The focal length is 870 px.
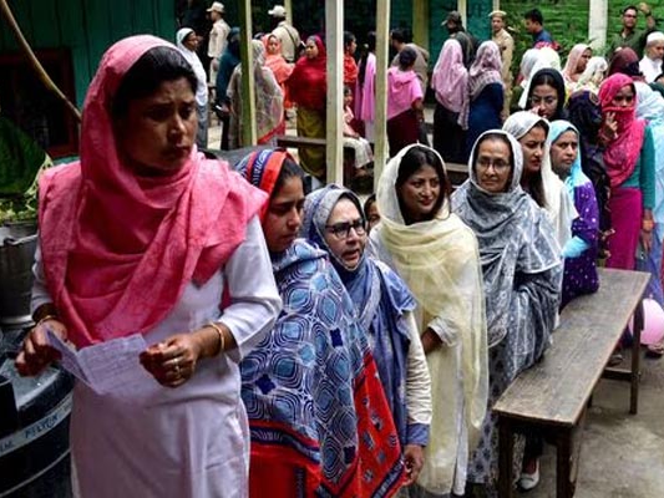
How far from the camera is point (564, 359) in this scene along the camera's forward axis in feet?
12.5

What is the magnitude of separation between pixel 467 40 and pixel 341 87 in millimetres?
2972

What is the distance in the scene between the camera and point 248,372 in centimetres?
215

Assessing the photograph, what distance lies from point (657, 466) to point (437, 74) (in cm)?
578

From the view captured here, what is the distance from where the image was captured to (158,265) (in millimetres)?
1640

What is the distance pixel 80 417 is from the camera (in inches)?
71.9

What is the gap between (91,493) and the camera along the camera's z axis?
6.05 feet

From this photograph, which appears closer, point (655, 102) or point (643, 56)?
point (655, 102)

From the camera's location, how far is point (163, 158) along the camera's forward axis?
166 cm

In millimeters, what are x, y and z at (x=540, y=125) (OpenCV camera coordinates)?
(987, -588, 4120)

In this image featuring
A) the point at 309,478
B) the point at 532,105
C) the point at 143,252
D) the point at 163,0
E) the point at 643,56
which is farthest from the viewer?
the point at 643,56

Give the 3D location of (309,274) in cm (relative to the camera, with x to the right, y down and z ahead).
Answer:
(-6, 7, 224)

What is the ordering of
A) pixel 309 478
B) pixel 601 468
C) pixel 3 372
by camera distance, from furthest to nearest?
pixel 601 468 → pixel 3 372 → pixel 309 478

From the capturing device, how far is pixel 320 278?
226cm

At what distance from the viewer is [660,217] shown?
5.92 meters

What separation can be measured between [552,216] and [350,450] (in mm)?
2014

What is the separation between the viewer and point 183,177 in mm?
1695

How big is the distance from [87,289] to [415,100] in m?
7.86

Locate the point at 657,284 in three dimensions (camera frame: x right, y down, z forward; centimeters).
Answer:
(226, 25, 601)

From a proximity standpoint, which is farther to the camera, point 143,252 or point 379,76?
point 379,76

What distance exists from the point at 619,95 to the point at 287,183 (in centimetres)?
375

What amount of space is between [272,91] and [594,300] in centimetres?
521

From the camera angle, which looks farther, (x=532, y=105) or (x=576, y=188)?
(x=532, y=105)
